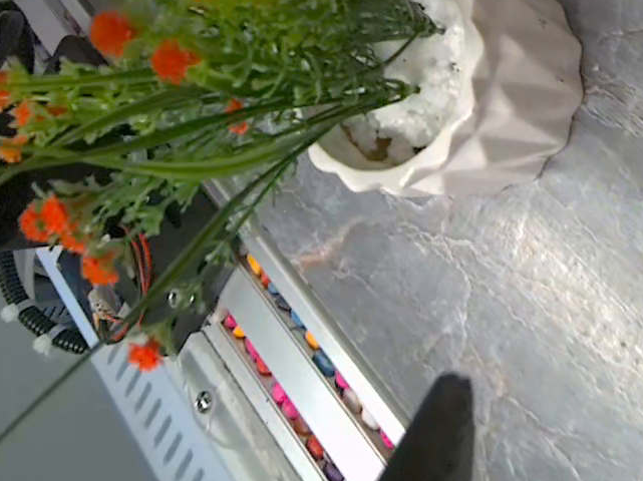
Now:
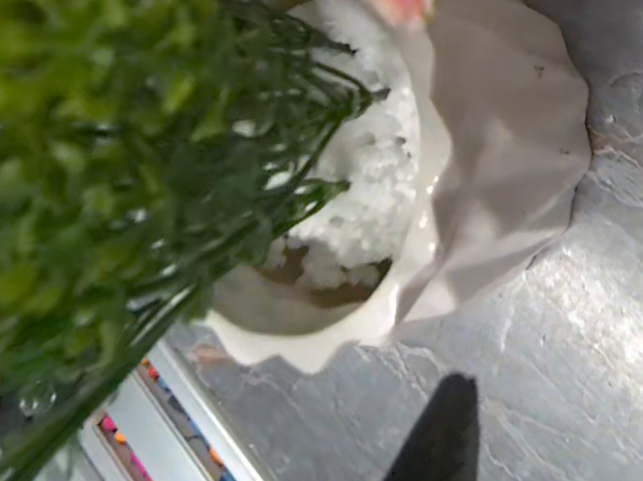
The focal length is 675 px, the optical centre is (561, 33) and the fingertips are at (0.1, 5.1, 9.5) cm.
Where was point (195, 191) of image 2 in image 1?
[325, 59]
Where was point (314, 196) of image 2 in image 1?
[398, 91]
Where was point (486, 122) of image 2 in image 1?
[506, 42]
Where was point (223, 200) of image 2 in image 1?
[339, 69]
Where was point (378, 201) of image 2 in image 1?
[438, 100]
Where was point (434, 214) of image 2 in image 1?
[472, 89]
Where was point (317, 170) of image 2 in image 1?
[400, 72]
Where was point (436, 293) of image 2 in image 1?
[473, 149]
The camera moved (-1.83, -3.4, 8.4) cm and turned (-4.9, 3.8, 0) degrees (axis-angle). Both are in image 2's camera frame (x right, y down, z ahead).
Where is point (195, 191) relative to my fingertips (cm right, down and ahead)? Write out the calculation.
In image 1: (325, 59)
Lens distortion: small
Corrected for the turn = (325, 59) rotated by (4.9, -3.8, 0) degrees = (273, 1)
Shift in y = 1 - 191 = -190 px
Pixels from centre = 1 - 33 = -32 px
Depth = (focal length * move down - pixels from centre * move ahead) / shift = (675 * (-3.4) - (-32) * 8.4) / (-190) = (-2295 - (-268.8)) / (-190) = -2026.2 / (-190) = 10.7 cm
Right of the camera ~ -5.8 cm
Down from the camera ~ 2.3 cm
Offset = (right, down, depth) - fingertips = (-5.8, 2.3, 10.7) - (0.1, 5.1, 9.5) = (-5.9, -2.8, 1.2) cm
Between the fingers? no
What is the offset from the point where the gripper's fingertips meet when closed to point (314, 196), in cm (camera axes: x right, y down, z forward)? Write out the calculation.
In image 1: (398, 91)
Lens distortion: small
Corrected for the turn = (398, 91) rotated by (4.9, -3.8, 0) degrees = (350, 34)
Shift in y = 34 - 196 = -162 px
Pixels from centre = 34 - 33 = 1 px
Depth = (focal length * move down - pixels from centre * move ahead) / shift = (675 * (-3.4) - 1 * 8.4) / (-162) = (-2295 - 8.4) / (-162) = -2303.4 / (-162) = 14.2 cm
Right of the camera ~ -5.3 cm
Down from the camera ~ 3.2 cm
Offset = (right, down, depth) - fingertips = (-5.3, 3.2, 14.2) - (0.1, 5.1, 9.5) = (-5.4, -1.9, 4.7) cm
Between the fingers? no
